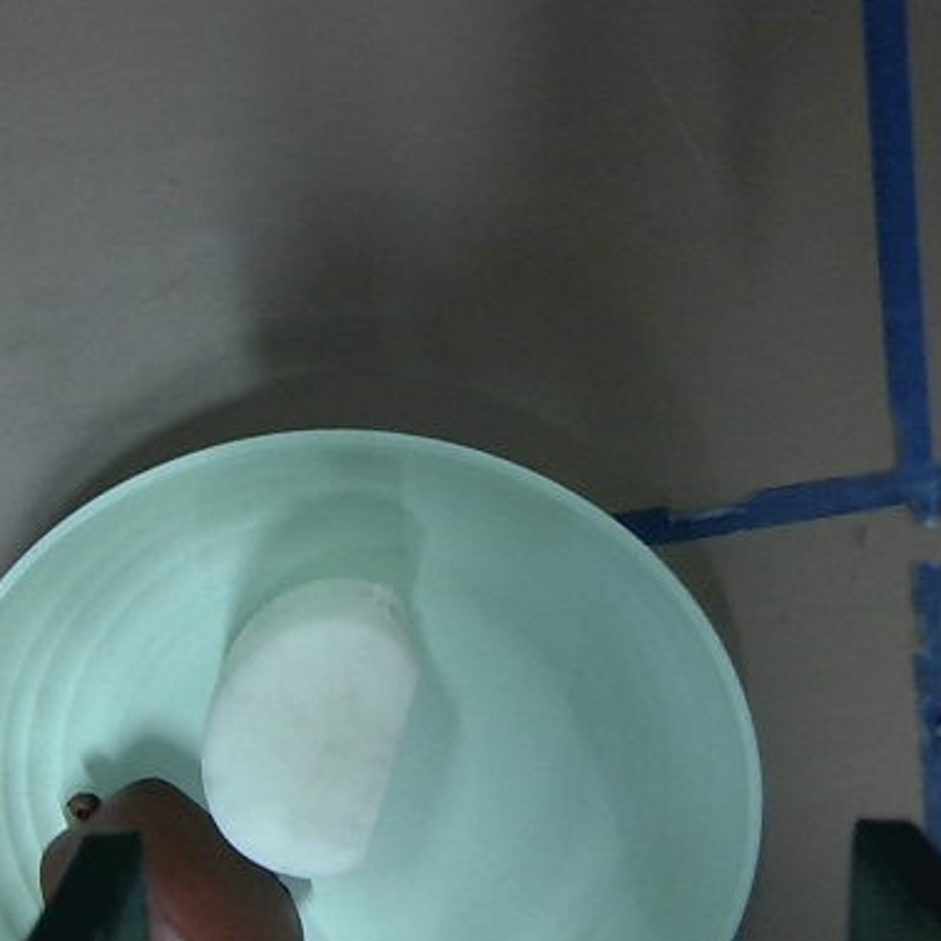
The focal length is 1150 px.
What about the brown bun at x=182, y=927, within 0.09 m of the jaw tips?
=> No.
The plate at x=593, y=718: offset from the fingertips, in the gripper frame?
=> Right 0.036 m, down 0.027 m, forward 0.131 m.
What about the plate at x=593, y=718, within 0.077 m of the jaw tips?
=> No.
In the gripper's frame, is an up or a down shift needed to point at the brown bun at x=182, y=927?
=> Down.
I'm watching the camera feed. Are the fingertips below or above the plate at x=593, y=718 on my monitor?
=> Below.
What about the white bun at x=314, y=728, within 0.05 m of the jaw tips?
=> No.
